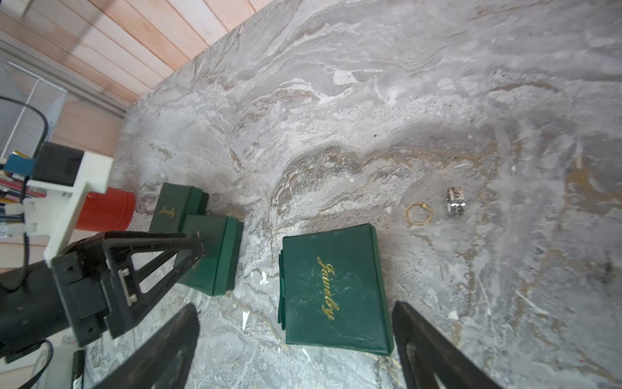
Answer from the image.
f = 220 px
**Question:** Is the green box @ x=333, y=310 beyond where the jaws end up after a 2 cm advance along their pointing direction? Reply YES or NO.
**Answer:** YES

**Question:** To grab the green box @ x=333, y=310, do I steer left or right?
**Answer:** right

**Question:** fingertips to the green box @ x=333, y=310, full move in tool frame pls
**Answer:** 2.7 cm right; 6.9 cm down; 5.4 cm forward

